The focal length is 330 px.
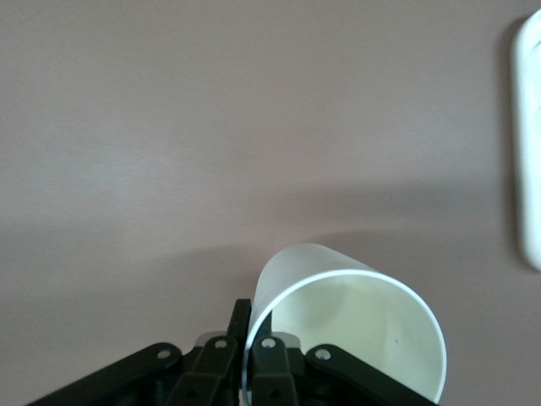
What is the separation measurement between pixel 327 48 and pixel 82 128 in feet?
0.680

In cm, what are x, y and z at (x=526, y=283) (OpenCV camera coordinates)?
(22.4, 6.8, 28.7)

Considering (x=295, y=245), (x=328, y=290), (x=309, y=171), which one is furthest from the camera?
(x=309, y=171)

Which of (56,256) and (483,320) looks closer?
(56,256)

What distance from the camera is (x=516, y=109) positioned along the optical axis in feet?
0.906

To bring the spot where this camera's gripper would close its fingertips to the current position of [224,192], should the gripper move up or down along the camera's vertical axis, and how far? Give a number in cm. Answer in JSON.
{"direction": "up", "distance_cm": 7.4}

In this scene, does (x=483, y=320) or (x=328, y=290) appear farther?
(x=483, y=320)

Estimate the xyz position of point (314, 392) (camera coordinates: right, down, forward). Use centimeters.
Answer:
(1.4, 6.2, 10.8)

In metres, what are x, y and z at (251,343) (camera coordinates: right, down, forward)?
(-0.008, 0.052, 0.124)

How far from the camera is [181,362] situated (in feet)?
0.368

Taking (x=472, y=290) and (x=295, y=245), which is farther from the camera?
(x=472, y=290)

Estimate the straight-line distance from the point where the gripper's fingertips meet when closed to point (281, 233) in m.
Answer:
0.116

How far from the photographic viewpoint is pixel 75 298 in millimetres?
264

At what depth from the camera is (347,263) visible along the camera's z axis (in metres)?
0.145

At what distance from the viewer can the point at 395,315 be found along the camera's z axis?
153mm

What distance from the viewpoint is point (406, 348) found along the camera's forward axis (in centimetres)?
14.3

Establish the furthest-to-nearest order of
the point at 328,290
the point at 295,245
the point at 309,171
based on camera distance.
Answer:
the point at 309,171, the point at 295,245, the point at 328,290

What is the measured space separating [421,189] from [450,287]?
0.090m

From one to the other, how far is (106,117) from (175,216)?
3.76 inches

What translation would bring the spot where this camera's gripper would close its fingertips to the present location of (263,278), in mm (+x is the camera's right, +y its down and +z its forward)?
(5, -22, 21)

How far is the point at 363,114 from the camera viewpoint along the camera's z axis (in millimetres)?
271

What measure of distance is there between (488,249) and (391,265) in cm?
8.7

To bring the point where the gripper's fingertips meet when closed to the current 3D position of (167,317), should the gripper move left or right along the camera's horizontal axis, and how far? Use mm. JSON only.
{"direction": "left", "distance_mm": 77}

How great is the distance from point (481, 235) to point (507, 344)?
0.334ft

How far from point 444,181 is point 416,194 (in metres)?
0.027

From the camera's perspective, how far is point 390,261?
0.278 m

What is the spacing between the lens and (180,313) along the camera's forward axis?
27.0cm
